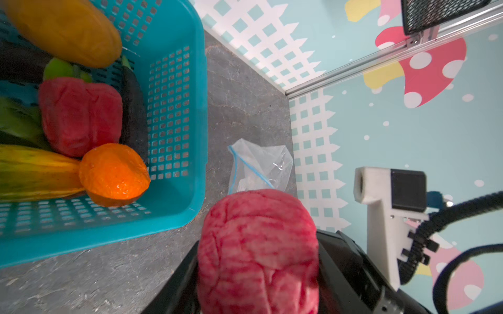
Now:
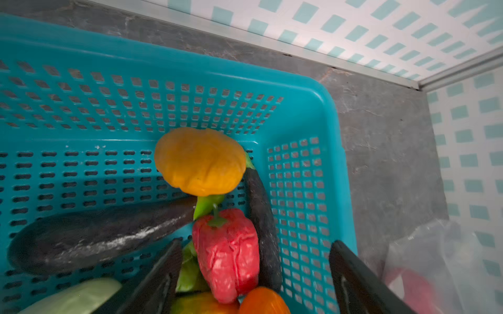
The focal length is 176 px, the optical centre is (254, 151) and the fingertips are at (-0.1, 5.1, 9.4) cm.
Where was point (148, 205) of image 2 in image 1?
out of view
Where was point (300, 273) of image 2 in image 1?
[164, 162]
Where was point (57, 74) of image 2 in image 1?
out of view
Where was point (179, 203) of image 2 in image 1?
[26, 51]
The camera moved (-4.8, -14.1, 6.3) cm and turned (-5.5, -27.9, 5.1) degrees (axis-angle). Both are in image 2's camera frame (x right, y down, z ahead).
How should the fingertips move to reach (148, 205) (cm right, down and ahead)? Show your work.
Match in image 1: out of view, so can't triangulate
Estimated depth ≈ 16.4 cm
Right of the camera ≈ -9.9 cm
Down from the camera ≈ 4.7 cm
From the fingertips = (right, down, depth) − fingertips = (-9.9, 4.7, 16.4) − (-0.1, 5.1, 9.4) = (-9.8, -0.4, 7.0) cm
Would closing now pinch that exact spot? no
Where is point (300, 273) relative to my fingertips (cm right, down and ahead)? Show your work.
Match in image 1: (164, 162)
Lens distortion: small
Without the rotation = (164, 162) rotated by (5.5, 27.9, -5.1) degrees = (257, 148)
Parallax in y = 148 − 273 = -125 px
Pixels from centre = 148 − 151 = -3 px
Depth = (focal length × move down − pixels from centre × move ahead) ÷ parallax = (176 × (-14.1) − (-3) × 6.3) ÷ (-125) = (-2481.6 − (-18.9)) ÷ (-125) = -2462.7 ÷ (-125) = 19.7 cm
Right of the camera ≈ 5.1 cm
Down from the camera ≈ 12.8 cm
From the fingertips = (right, down, depth) − fingertips = (5.1, 12.8, 19.7) − (-0.1, 5.1, 9.4) = (5.2, 7.7, 10.3) cm
Would closing now pinch that exact spot? no
